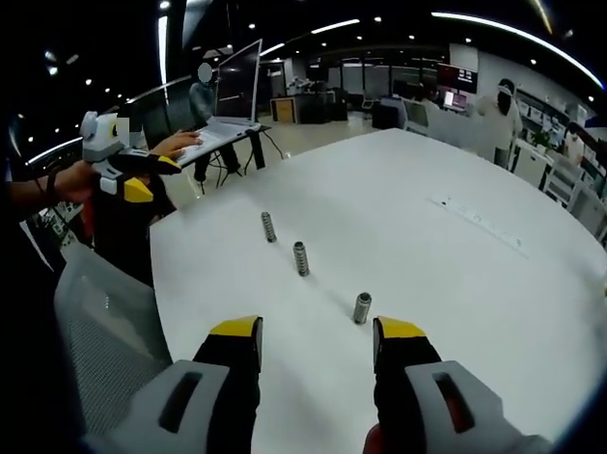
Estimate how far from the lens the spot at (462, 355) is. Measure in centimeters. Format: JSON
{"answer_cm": 15.2}
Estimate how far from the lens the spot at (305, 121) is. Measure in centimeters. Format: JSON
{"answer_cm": 458.7}
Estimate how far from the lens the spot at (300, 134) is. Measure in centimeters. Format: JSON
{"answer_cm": 383.8}
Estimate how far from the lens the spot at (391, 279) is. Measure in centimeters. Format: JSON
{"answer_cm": 26.4}
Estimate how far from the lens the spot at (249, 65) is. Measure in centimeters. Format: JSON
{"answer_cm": 39.5}
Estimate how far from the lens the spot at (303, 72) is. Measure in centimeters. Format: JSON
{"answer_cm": 454.7}
